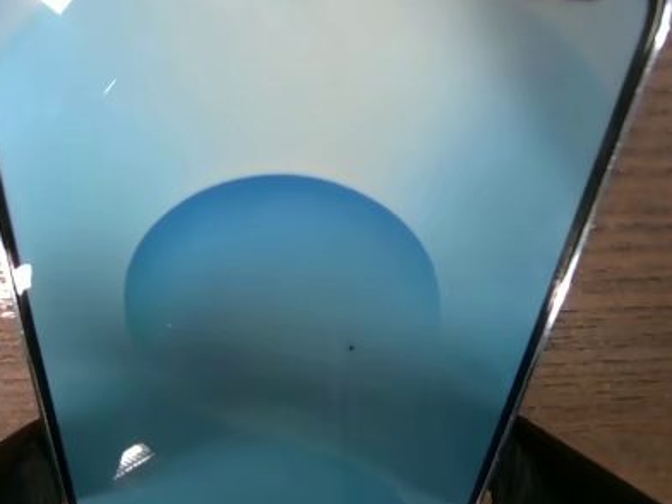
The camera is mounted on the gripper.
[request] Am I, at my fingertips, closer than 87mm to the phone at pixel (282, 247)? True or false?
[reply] True.
